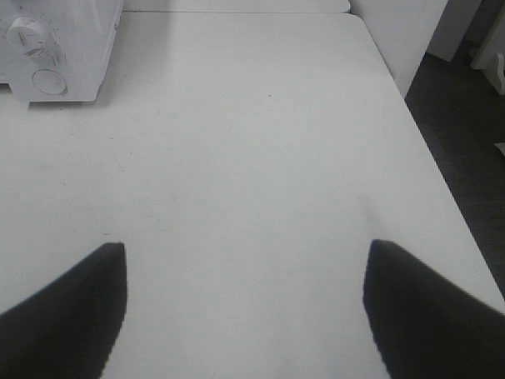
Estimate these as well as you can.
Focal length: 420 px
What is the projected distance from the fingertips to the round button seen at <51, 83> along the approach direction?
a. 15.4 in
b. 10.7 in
a
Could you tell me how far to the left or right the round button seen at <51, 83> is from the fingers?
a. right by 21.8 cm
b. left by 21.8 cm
b
